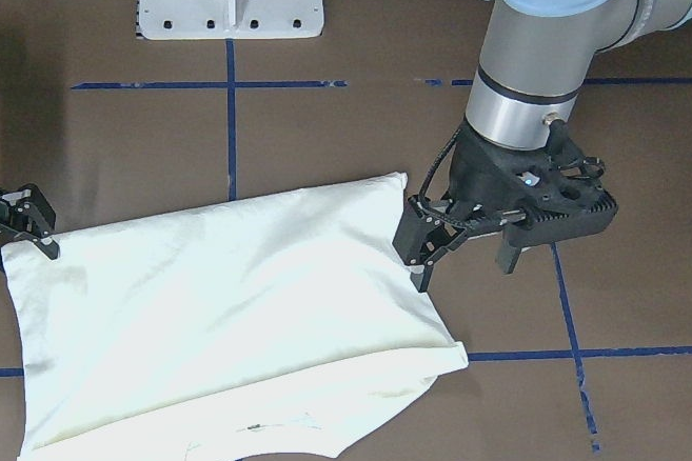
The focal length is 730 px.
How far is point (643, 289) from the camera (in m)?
0.89
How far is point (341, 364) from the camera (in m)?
0.81
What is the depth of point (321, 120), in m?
0.98
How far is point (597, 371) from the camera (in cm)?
85.0
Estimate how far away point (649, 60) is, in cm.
105.9
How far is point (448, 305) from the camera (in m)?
0.88
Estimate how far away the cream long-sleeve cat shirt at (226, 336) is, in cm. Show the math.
Edges: (20, 372), (432, 301)
True size ≈ 47.9 cm
Size in the image = √((432 − 20)² + (372 − 301)²) = 418 px
Depth = focal length × true size ÷ size in the image = 730 × 47.9 ÷ 418 = 83.7 cm
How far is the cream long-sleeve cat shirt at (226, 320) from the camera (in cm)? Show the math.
Edges: (206, 204), (246, 436)
True size ≈ 28.7 cm
Size in the image = √((246 − 206)² + (436 − 204)²) = 235 px
Depth = focal length × true size ÷ size in the image = 730 × 28.7 ÷ 235 = 89.2 cm
